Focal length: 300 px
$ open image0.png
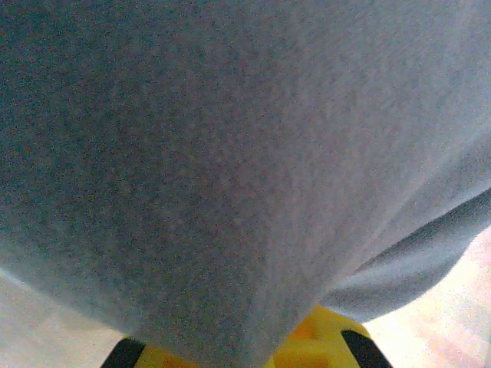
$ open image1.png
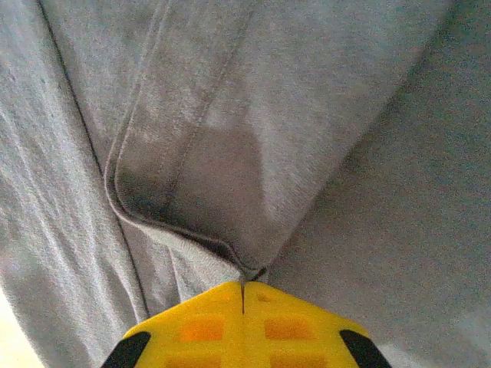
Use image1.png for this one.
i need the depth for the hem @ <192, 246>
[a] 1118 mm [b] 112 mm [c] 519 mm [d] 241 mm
b
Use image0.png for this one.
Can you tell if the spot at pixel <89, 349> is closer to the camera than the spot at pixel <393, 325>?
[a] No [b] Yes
b
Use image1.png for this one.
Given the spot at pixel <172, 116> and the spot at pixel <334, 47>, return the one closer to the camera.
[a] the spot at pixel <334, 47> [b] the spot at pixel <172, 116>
a
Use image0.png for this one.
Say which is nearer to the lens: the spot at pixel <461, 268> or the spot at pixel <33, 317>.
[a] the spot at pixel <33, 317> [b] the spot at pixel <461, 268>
a
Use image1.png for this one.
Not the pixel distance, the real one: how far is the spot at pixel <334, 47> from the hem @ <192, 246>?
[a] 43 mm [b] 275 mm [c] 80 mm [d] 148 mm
c
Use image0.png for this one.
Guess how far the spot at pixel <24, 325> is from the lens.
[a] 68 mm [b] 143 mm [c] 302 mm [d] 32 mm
a
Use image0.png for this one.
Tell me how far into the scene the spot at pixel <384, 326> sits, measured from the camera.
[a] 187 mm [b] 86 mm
a
